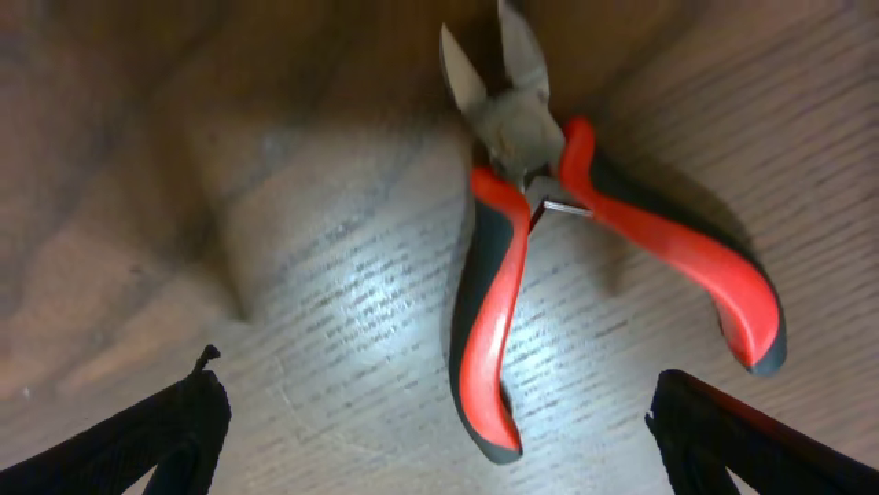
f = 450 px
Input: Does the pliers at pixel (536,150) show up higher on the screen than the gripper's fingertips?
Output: Yes.
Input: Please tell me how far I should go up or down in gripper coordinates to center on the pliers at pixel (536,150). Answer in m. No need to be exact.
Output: Shift 0.05 meters up.
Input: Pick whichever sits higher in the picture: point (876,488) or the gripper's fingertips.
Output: In the picture, the gripper's fingertips appear higher than point (876,488).
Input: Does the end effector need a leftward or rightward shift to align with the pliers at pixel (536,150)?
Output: Easy: right.
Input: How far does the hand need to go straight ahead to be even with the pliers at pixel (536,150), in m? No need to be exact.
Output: Approx. 0.01 meters.
